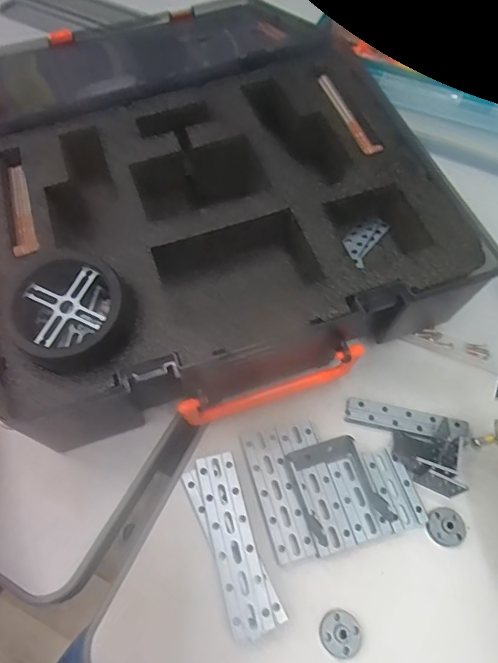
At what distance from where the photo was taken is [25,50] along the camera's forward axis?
0.479 metres

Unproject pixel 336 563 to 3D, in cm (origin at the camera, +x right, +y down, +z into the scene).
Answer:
(5.1, 13.5, 26.3)

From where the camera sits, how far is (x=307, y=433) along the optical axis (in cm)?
29.7

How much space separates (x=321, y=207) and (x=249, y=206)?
48 millimetres

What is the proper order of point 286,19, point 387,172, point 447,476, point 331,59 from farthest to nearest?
point 286,19 → point 331,59 → point 387,172 → point 447,476

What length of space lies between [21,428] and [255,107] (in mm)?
272

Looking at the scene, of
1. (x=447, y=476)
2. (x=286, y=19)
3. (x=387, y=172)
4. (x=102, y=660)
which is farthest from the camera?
(x=286, y=19)

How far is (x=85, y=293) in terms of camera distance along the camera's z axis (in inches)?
9.96

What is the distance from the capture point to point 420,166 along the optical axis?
31.6cm

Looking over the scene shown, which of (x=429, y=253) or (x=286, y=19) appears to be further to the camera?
(x=286, y=19)

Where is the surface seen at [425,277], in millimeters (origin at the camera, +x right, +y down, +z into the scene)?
(105, -32, 275)

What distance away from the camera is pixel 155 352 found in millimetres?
251

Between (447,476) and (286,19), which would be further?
(286,19)

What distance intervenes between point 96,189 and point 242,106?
0.414ft

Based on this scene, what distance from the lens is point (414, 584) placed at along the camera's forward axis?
10.38 inches

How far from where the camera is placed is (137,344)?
0.254 m

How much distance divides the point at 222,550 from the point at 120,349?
5.02 inches

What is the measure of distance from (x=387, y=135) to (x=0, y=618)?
915 millimetres

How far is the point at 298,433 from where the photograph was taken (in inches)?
11.69

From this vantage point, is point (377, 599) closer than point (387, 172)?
Yes

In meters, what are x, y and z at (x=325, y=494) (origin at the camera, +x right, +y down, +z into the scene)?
(0.047, 0.101, 0.279)

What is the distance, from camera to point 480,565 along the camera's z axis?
27.1 cm

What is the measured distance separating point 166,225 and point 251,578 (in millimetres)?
216
